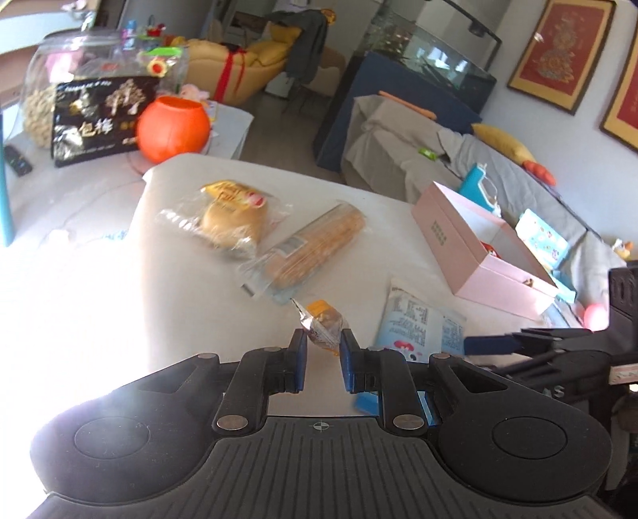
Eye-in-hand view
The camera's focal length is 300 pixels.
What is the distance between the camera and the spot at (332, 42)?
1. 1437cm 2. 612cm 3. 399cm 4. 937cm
3. 399cm
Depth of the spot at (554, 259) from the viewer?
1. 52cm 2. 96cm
2. 96cm
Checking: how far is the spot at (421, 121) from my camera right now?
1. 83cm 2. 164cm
2. 164cm
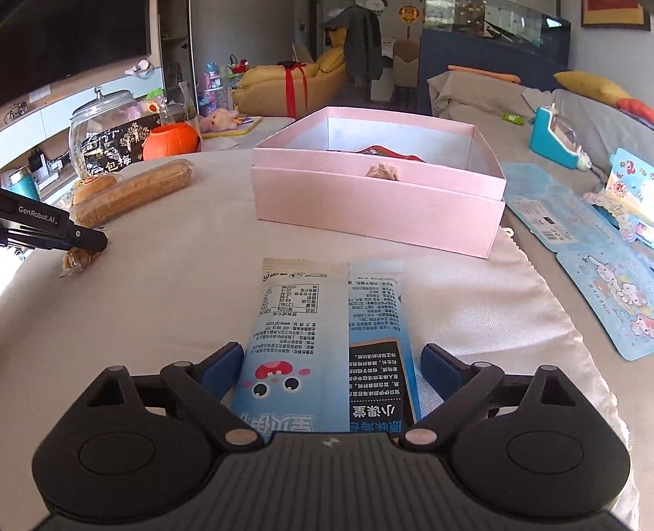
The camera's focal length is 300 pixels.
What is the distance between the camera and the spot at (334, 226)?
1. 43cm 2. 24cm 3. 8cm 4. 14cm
2. 24cm
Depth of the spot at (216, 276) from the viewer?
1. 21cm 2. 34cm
1. 21cm
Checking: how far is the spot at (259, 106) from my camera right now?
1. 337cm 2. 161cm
2. 161cm
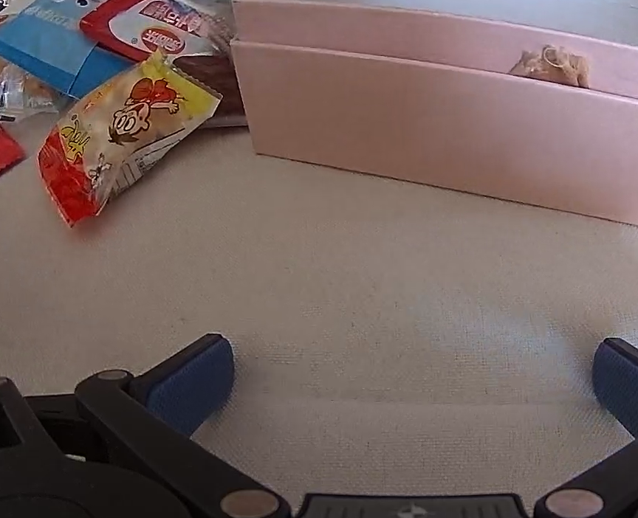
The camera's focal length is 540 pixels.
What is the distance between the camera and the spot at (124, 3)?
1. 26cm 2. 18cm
1. 26cm
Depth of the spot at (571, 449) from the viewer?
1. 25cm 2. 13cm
2. 13cm
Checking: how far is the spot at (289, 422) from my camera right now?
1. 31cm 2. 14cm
2. 14cm
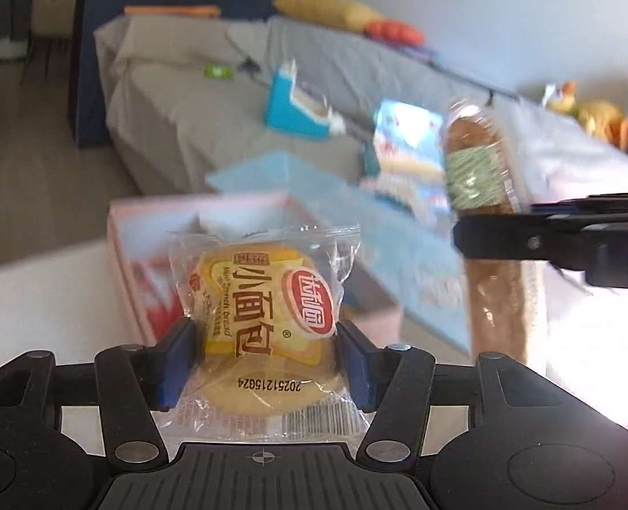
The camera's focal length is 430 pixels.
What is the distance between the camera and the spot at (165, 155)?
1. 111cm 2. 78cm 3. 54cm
1. 111cm
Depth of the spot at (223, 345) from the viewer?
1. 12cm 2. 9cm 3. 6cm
1. 12cm
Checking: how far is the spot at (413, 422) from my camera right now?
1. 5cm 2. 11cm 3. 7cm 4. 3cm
3. 7cm
